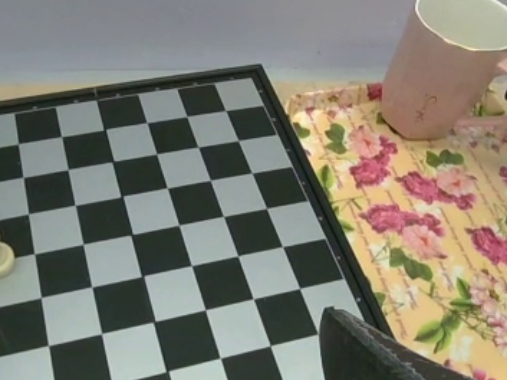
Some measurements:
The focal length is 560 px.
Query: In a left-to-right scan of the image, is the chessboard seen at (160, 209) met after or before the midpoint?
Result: Before.
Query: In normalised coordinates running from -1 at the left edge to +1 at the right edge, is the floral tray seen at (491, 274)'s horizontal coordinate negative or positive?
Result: Positive.
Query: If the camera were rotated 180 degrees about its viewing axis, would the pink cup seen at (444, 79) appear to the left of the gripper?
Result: Yes.
